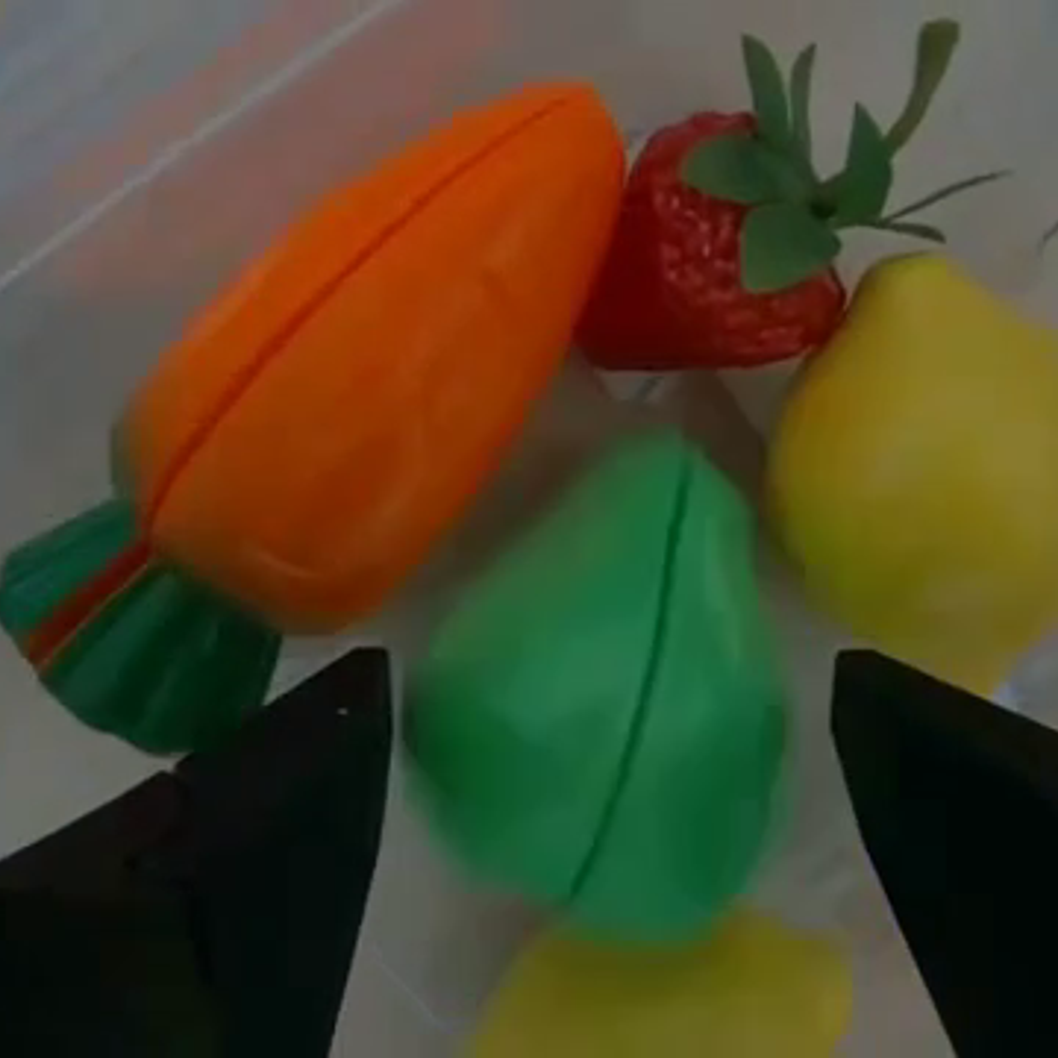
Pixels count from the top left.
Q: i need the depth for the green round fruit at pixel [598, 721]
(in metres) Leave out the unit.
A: 0.100
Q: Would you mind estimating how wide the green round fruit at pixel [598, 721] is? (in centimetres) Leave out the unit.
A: 4.6
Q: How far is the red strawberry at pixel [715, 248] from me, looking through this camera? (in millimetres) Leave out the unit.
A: 109
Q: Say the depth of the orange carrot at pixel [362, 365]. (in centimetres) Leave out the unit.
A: 9.9
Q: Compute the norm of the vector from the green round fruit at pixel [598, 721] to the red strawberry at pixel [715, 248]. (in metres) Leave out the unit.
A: 0.055
